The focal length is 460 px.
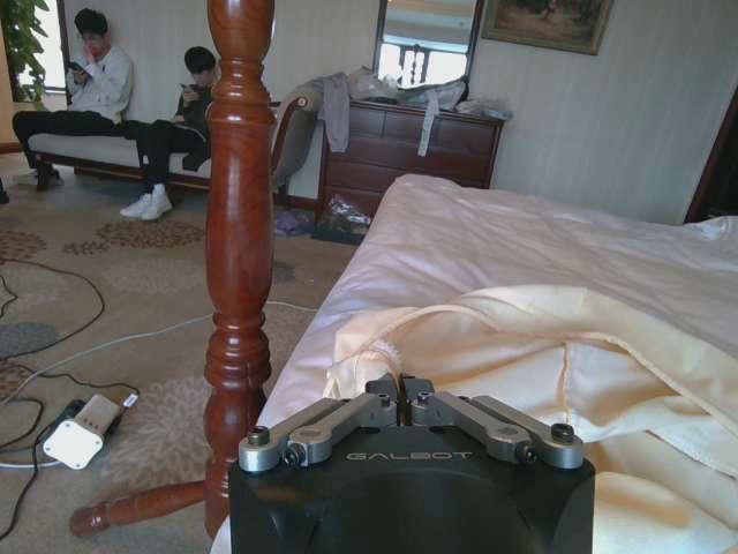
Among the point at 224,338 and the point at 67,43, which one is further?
the point at 67,43

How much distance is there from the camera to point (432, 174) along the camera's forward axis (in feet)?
10.108

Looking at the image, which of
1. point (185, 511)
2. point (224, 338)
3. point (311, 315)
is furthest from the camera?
point (311, 315)

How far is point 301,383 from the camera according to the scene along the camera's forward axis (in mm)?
412

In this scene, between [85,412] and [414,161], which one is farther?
[414,161]

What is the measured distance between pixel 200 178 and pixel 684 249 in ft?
8.846

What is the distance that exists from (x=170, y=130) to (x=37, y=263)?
1.285 m

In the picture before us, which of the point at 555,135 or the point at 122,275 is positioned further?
the point at 555,135

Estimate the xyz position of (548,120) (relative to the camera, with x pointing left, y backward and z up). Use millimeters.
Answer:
(-1300, -3342, 1192)

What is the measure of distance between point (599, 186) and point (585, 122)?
49.0cm

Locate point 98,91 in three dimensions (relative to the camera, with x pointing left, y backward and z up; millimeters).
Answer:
(2034, -3341, 1412)

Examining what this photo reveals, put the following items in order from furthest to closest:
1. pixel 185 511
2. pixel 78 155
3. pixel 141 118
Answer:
pixel 141 118 > pixel 78 155 > pixel 185 511

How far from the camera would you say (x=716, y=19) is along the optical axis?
3.022 m

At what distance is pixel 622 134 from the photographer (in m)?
3.322

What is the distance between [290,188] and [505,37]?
6.371 ft

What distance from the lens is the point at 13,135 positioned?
4.250m

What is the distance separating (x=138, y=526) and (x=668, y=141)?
152.55 inches

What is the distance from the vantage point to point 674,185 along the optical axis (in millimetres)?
3402

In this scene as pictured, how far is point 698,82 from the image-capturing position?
10.357 ft

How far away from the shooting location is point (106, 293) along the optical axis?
1864 millimetres

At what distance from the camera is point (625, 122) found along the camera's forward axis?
329.5 cm

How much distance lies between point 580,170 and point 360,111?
5.708 feet

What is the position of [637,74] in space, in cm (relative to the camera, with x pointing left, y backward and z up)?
(-186.8, -318.1, 146.4)
